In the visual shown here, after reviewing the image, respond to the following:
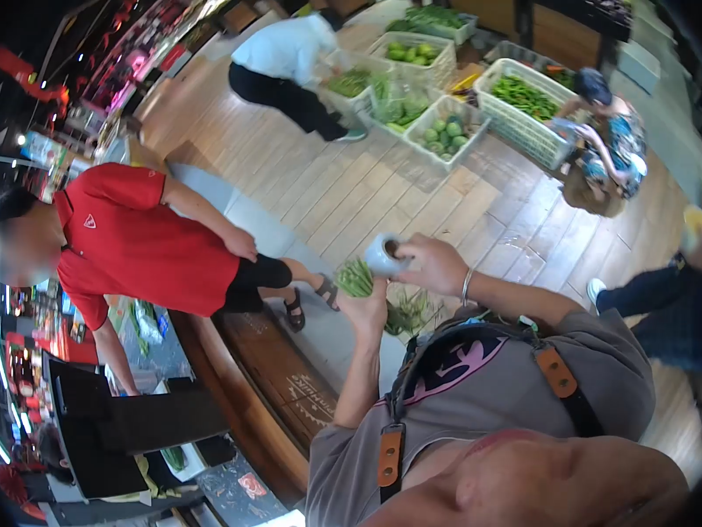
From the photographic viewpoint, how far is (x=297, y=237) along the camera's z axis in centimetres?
182.0

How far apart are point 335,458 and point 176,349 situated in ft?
3.326

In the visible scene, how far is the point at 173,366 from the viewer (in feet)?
3.049

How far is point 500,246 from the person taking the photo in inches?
53.66

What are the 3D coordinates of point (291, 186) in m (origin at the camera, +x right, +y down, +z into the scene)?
(-0.461, -0.602, 2.018)

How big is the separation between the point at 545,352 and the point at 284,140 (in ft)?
7.975

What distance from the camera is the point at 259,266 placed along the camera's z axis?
1.148 metres

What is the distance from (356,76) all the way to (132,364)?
2548mm

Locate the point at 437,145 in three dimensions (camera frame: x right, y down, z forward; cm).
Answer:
(54.4, -73.7, 152.4)

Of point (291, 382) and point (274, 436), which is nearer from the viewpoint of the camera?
point (274, 436)

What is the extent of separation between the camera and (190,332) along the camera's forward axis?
1.129 meters

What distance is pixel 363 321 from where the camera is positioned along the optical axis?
376 millimetres

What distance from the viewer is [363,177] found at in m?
1.759

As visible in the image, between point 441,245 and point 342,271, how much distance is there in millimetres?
160

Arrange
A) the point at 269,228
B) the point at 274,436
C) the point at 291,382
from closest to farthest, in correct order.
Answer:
the point at 274,436 < the point at 291,382 < the point at 269,228

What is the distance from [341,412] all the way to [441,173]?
157.1cm

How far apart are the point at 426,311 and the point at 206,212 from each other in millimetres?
666

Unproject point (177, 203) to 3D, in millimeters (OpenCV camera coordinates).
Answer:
(-463, -162, 604)

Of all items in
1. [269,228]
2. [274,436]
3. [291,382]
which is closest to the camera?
[274,436]

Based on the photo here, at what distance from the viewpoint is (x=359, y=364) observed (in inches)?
15.06

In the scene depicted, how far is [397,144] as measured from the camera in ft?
5.667

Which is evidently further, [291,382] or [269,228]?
[269,228]
